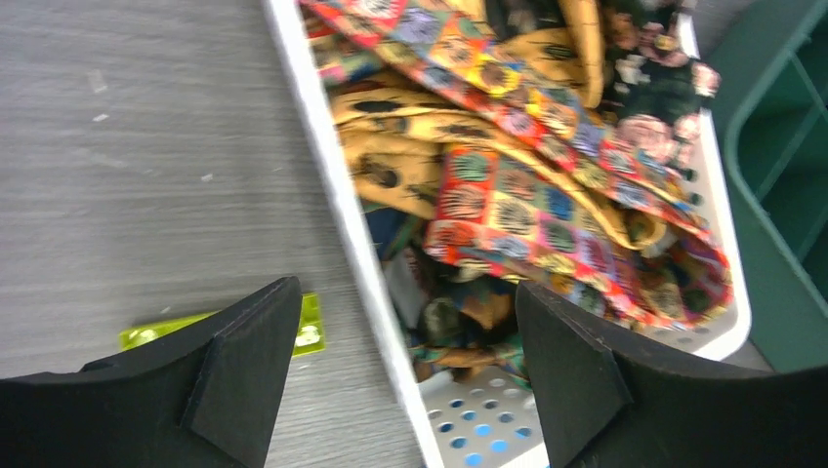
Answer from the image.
Question: If only the left half of the picture were kept, would the part of the green divided tray seen at (768, 58) be cropped out?
Answer: yes

Question: Suppose the picture is shown in a mirror. Does the green divided tray seen at (768, 58) then appear on the right?
Answer: no

